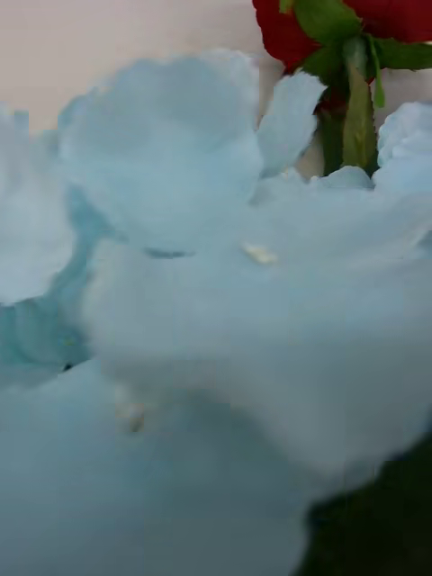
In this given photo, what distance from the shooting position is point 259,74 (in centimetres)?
17.8

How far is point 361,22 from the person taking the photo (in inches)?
5.05

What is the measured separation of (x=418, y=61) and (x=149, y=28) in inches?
5.07

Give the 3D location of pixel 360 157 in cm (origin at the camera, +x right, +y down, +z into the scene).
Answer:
(5.7, -5.1, 13.6)

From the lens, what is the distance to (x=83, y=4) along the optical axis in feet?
0.589

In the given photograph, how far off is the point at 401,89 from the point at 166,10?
129mm

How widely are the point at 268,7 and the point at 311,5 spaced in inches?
0.94

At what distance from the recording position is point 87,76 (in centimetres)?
17.4

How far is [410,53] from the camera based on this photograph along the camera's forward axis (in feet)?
0.451

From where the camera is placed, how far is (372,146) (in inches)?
5.41

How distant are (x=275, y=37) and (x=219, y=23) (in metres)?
0.054

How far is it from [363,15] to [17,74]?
158mm

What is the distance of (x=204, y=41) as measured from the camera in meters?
0.179

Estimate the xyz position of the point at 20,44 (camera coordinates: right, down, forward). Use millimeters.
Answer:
(-97, -123, 175)

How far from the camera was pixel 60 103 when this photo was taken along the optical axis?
0.172 meters

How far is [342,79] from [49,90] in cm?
13.9

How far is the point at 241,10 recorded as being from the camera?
0.600 ft

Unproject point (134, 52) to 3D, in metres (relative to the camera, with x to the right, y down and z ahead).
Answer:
(-0.040, -0.120, 0.177)
